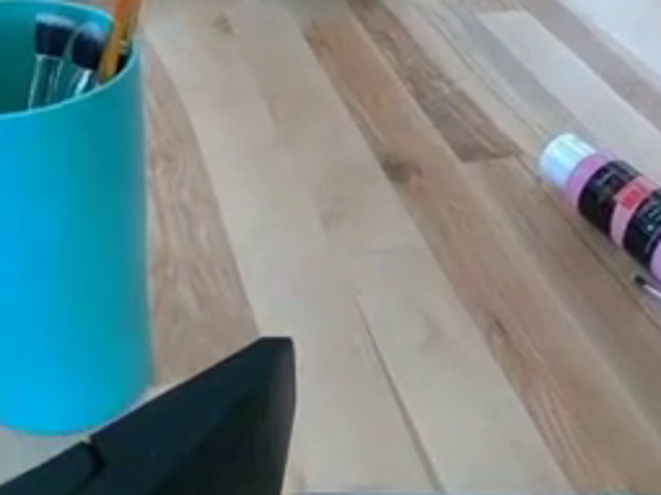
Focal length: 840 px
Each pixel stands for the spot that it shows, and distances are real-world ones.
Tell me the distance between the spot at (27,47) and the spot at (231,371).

About 8.4 in apart.

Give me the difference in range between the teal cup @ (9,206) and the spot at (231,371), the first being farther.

The gap is 5.8 in.

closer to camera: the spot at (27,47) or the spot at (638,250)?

The spot at (27,47), by the look of it.

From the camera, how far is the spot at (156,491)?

2.7 in or so.

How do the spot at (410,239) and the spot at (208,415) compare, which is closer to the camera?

The spot at (208,415) is nearer the lens.

